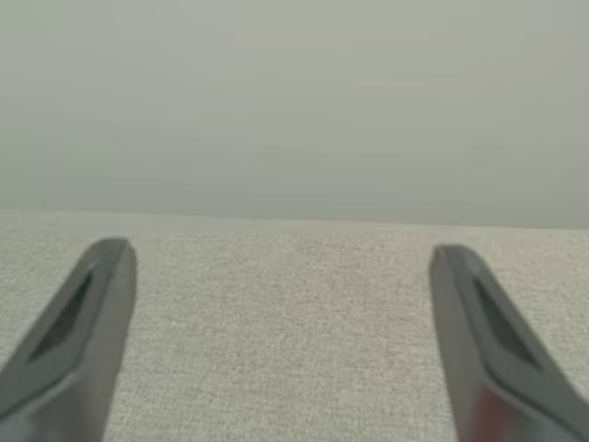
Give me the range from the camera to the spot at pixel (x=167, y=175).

approximately 74 cm

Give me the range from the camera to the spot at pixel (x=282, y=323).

approximately 38 cm

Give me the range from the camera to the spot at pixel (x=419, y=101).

approximately 65 cm

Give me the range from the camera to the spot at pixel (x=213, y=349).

approximately 36 cm

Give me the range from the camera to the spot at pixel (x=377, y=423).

approximately 32 cm

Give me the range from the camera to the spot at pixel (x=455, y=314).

approximately 10 cm

